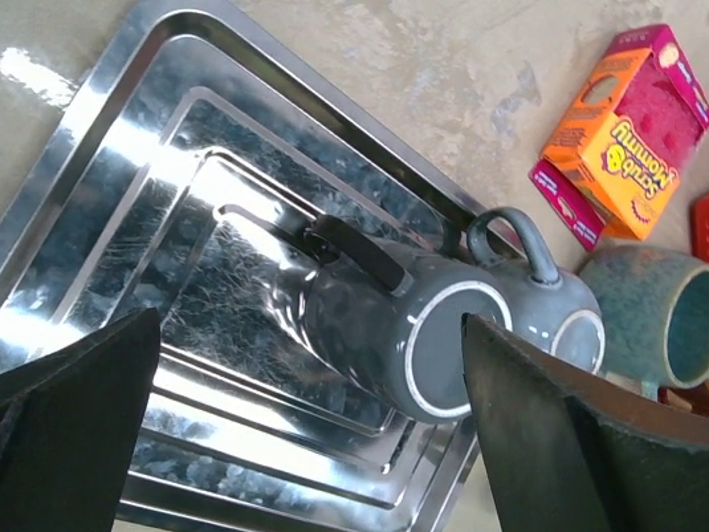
Q1. A person stands in front of the camera, facing it. Which of their hands, left or right, is farther from the shiny steel tray at (200, 145)?
A1. Left.

Q2. If this photo were mirrored by mistake, on which side of the teal mug at (665, 303) would the handle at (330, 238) appear, left or right?
A2. Right.

Q3. Is pulling the teal mug at (665, 303) to the right in the photo a way to move it away from the handle?
A3. Yes.

